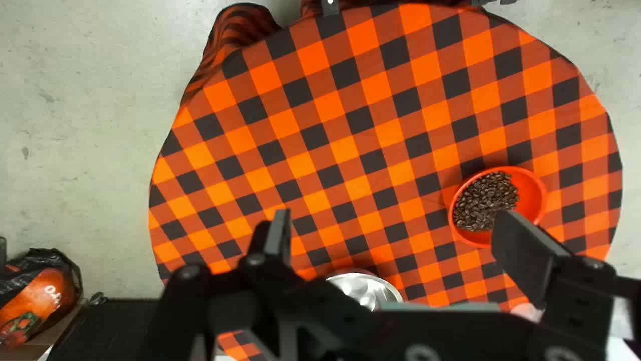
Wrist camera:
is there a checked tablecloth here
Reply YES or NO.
YES

